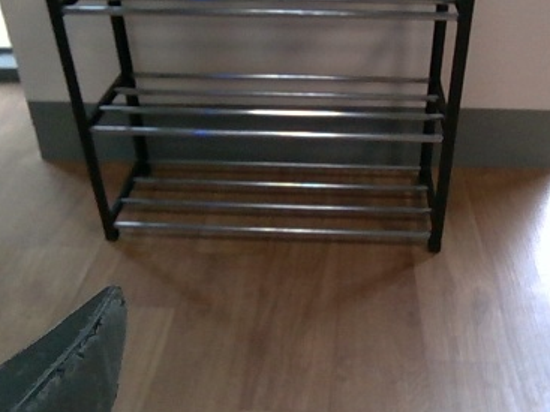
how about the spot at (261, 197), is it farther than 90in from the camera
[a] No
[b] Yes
a
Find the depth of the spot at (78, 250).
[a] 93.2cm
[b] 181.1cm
a
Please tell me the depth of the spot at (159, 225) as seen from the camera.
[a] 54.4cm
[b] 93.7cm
b
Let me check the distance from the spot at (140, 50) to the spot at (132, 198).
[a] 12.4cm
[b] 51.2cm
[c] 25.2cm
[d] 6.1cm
c
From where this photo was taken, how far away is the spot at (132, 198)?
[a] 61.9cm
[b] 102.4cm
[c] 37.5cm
b
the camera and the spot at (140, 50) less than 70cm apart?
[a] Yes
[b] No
b
